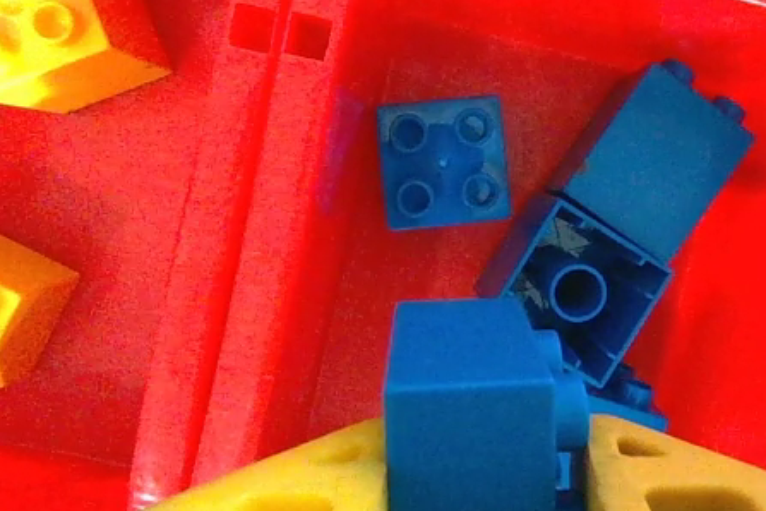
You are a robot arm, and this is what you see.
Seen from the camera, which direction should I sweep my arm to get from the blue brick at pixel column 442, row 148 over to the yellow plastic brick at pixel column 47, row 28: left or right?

Left

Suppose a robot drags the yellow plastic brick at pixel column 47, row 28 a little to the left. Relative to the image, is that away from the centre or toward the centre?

Away from the centre

